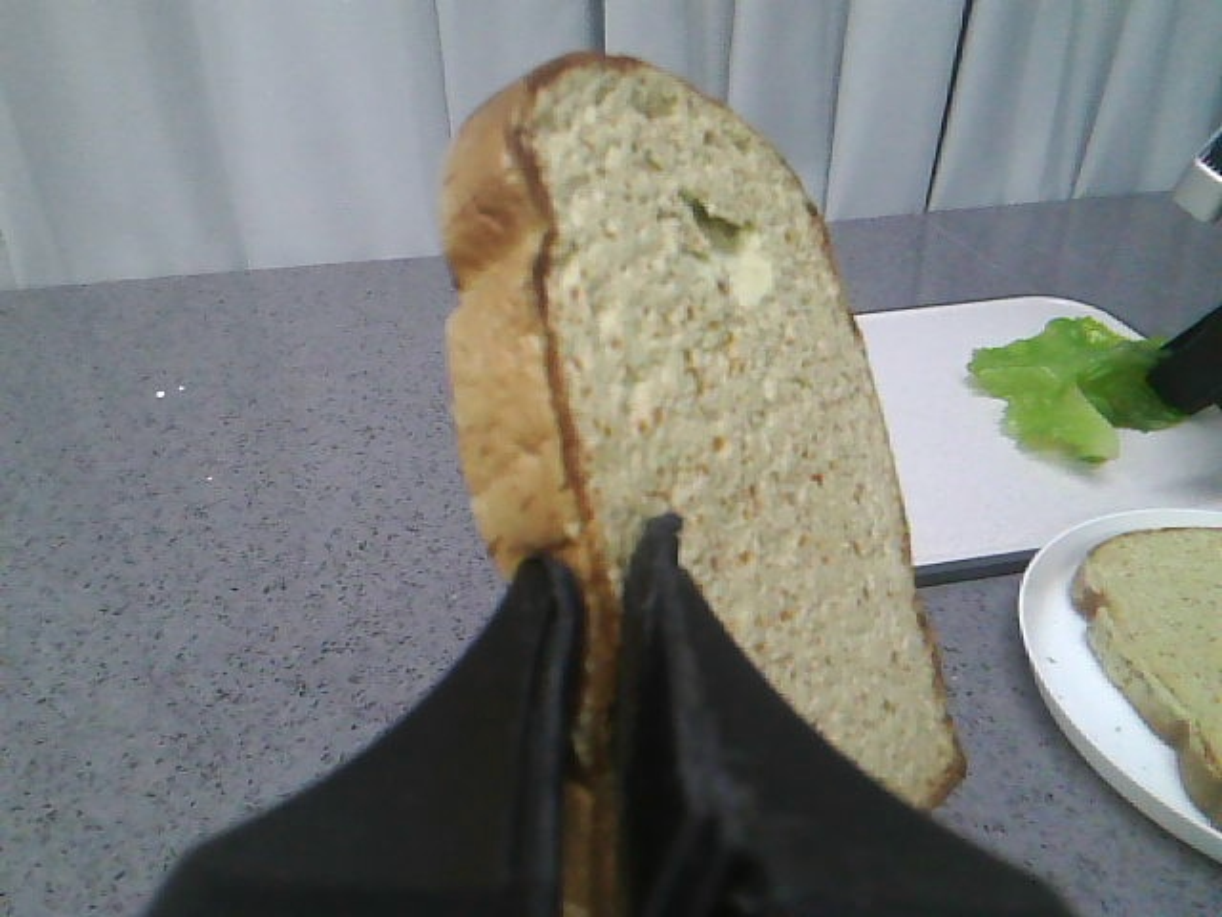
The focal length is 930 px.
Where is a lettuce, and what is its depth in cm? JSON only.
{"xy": [1072, 383], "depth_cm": 49.7}
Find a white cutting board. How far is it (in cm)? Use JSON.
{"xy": [986, 501], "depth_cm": 44.1}
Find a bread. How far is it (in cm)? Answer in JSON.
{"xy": [1148, 587], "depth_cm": 35.9}
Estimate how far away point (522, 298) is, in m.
0.120
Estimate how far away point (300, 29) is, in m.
0.631
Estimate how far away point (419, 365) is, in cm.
57.8
